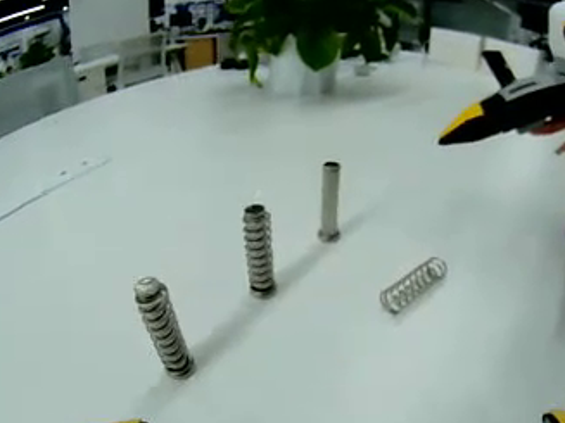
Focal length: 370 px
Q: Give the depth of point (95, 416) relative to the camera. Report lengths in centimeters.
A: 15.2
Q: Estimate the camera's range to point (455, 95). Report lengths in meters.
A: 0.758
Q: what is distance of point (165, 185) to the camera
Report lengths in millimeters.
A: 375
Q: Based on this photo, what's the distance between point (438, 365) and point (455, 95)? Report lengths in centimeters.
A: 75.7
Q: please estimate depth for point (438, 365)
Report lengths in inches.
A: 6.6
